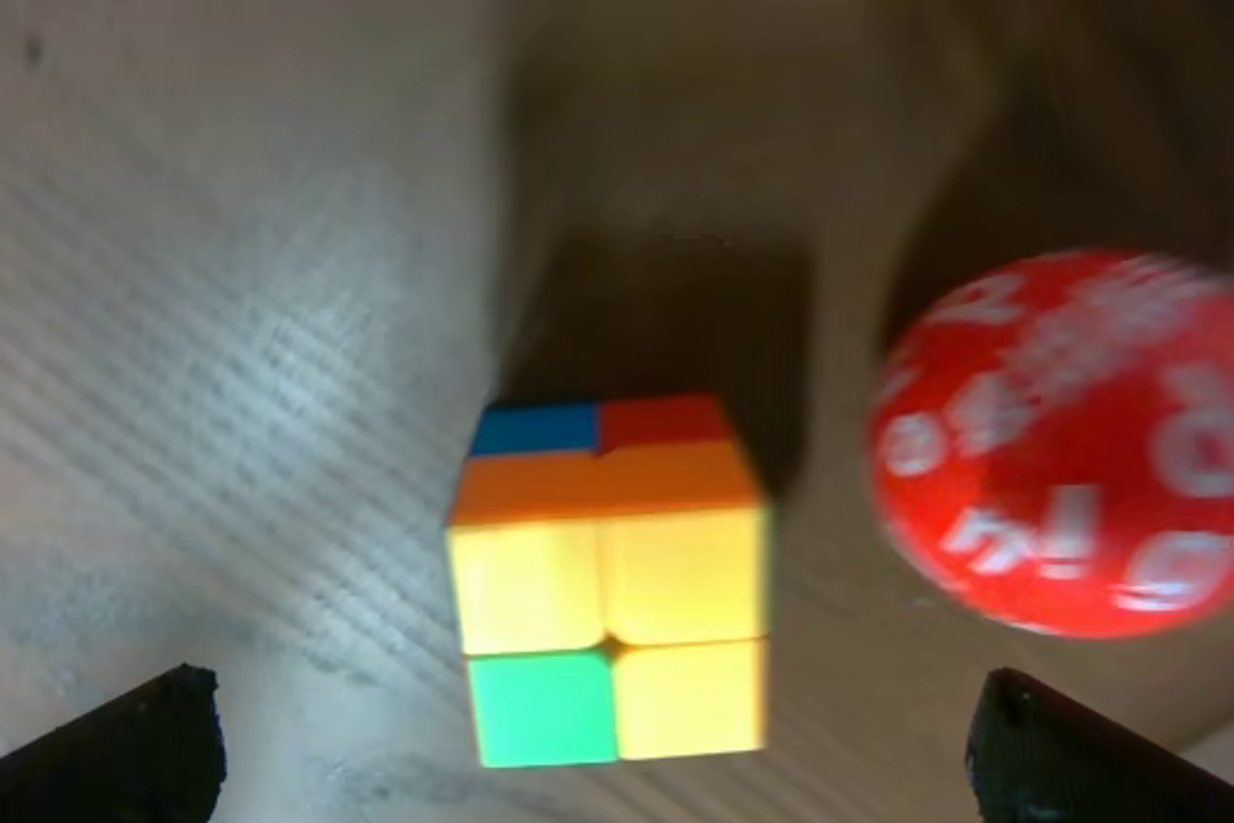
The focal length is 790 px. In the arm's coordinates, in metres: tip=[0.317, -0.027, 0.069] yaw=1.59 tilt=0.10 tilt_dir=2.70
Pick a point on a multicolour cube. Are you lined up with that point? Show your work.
Multicolour cube: at (612, 510)
Going straight down, the gripper lands at: (567, 579)
Gap right in the image ≈ 0.007 m
Gap up in the image ≈ 0.011 m
Image right, in the arm's axes = (cos(yaw), sin(yaw)) = (cos(1.59), sin(1.59)) = (-0.019, 1.000)
Image up, in the arm's axes = (-sin(yaw), cos(yaw)) = (-1.000, -0.019)
Move = gap right * image right + gap up * image up = 0.007 * (-0.019, 1.000) + 0.011 * (-1.000, -0.019) = (-0.011, 0.007) m
Target = tip + move = (0.317, -0.027) + (-0.011, 0.007) = (0.306, -0.020) m
Length of the move = sqrt((-0.011)^2 + 0.007^2) = 0.013 m
Lined up (within 0.02 m)? 0.013 < 0.02, so yes
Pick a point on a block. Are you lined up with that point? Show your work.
Block: at (542, 696)
Going straight down, the gripper lands at: (567, 579)
Gap right in the image ≈ -0.003 m
Gap up in the image ≈ -0.023 m
Image right, in the arm's axes = (cos(yaw), sin(yaw)) = (cos(1.59), sin(1.59)) = (-0.019, 1.000)
Image up, in the arm's axes = (-sin(yaw), cos(yaw)) = (-1.000, -0.019)
Move = gap right * image right + gap up * image up = -0.003 * (-0.019, 1.000) + (-0.023) * (-1.000, -0.019) = (0.023, -0.003) m
Target = tip + move = (0.317, -0.027) + (0.023, -0.003) = (0.340, -0.030) m
Length of the move = sqrt(0.023^2 + (-0.003)^2) = 0.023 m
Lined up (within 0.02 m)? 0.023 >= 0.02, so no
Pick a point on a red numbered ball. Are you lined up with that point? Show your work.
Red numbered ball: at (1090, 438)
Going straight down, the gripper lands at: (567, 579)
Gap right in the image ≈ 0.073 m
Gap up in the image ≈ 0.027 m
Image right, in the arm's axes = (cos(yaw), sin(yaw)) = (cos(1.59), sin(1.59)) = (-0.019, 1.000)
Image up, in the arm's axes = (-sin(yaw), cos(yaw)) = (-1.000, -0.019)
Move = gap right * image right + gap up * image up = 0.073 * (-0.019, 1.000) + 0.027 * (-1.000, -0.019) = (-0.028, 0.072) m
Target = tip + move = (0.317, -0.027) + (-0.028, 0.072) = (0.289, 0.045) m
Length of the move = sqrt((-0.028)^2 + 0.072^2) = 0.077 m
Lined up (within 0.02 m)? 0.077 >= 0.02, so no
